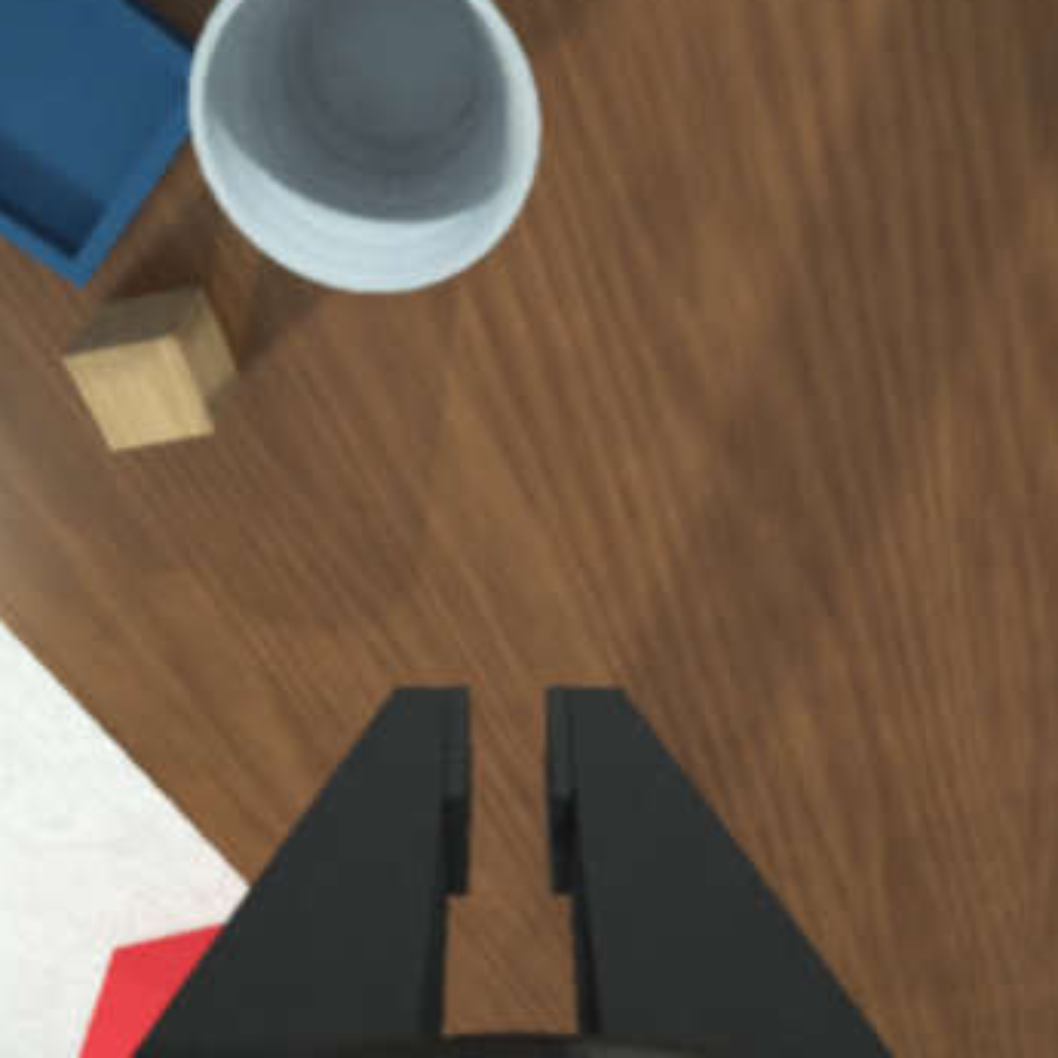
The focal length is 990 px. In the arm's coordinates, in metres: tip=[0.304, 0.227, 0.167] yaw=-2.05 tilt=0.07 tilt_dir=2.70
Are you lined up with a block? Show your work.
Block: at (154, 369)
Spot straight below the gripper: (503, 197)
Error right in the image ≈ -0.116 m
Error up in the image ≈ -0.072 m
Image right, in the arm's axes = (cos(yaw), sin(yaw)) = (cos(-2.05), sin(-2.05)) = (-0.461, -0.887)
Image up, in the arm's axes = (-sin(yaw), cos(yaw)) = (0.887, -0.461)
Move = error right * image right + error up * image up = -0.116 * (-0.461, -0.887) + (-0.072) * (0.887, -0.461) = (-0.010, 0.136) m
Goal = tip + move = (0.304, 0.227) + (-0.010, 0.136) = (0.294, 0.363) m
Length of the move = sqrt((-0.010)^2 + 0.136^2) = 0.136 m
Lined up (within 0.02 m)? 0.136 >= 0.02, so no
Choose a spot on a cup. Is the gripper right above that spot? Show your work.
Cup: at (363, 115)
Spot straight below the gripper: (503, 197)
Error right in the image ≈ -0.044 m
Error up in the image ≈ 0.000 m
Image right, in the arm's axes = (cos(yaw), sin(yaw)) = (cos(-2.05), sin(-2.05)) = (-0.461, -0.887)
Image up, in the arm's axes = (-sin(yaw), cos(yaw)) = (0.887, -0.461)
Move = error right * image right + error up * image up = -0.044 * (-0.461, -0.887) + 0.000 * (0.887, -0.461) = (0.020, 0.039) m
Goal = tip + move = (0.304, 0.227) + (0.020, 0.039) = (0.324, 0.266) m
Length of the move = sqrt(0.020^2 + 0.039^2) = 0.044 m
Lined up (within 0.02 m)? 0.044 >= 0.02, so no
